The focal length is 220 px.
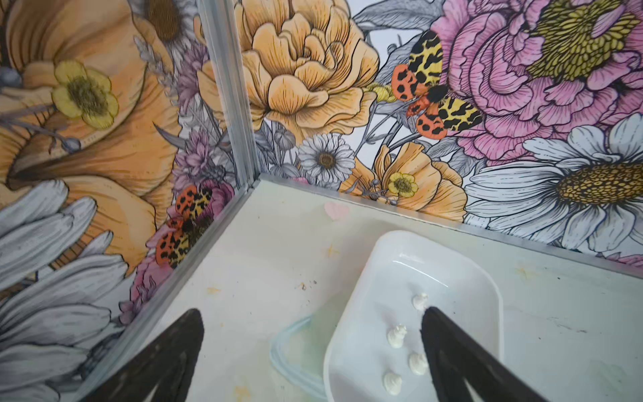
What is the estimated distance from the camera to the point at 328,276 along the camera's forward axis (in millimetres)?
371

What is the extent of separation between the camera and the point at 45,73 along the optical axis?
209 millimetres

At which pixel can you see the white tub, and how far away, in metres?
(434, 257), 0.362 metres

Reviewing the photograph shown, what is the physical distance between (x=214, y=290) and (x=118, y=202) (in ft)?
0.57

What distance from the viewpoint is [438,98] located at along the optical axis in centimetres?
35.4

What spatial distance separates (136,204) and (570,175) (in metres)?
0.66

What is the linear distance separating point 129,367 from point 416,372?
317 millimetres

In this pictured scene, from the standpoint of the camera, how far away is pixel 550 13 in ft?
0.87

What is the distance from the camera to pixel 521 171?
0.38 m

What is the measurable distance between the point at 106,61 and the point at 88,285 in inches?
9.99

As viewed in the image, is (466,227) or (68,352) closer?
(68,352)

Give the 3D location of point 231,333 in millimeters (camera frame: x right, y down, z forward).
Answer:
(-112, 179, 310)

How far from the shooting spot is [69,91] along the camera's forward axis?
0.747 ft

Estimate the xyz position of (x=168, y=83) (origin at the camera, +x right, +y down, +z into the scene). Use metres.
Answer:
(-0.211, -0.150, 0.328)

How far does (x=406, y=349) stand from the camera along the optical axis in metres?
0.30

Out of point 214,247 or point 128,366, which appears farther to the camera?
point 214,247

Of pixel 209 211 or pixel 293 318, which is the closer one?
pixel 293 318

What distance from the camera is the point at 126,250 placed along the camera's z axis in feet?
1.06
